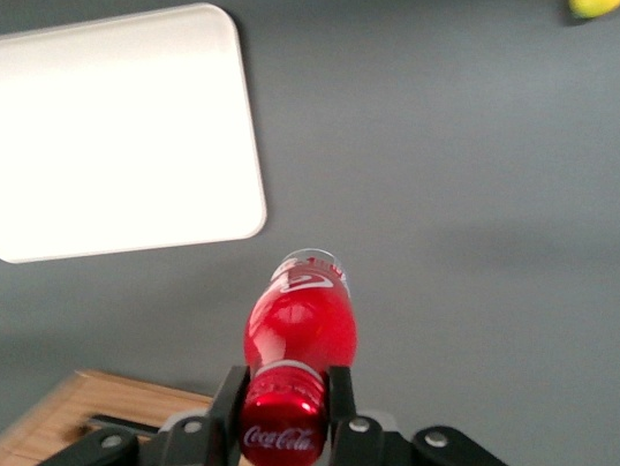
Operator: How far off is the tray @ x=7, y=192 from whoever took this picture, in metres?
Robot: 0.556 meters
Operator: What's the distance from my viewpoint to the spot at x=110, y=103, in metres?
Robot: 0.519 meters
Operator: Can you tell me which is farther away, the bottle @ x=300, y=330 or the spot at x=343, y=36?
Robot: the spot at x=343, y=36
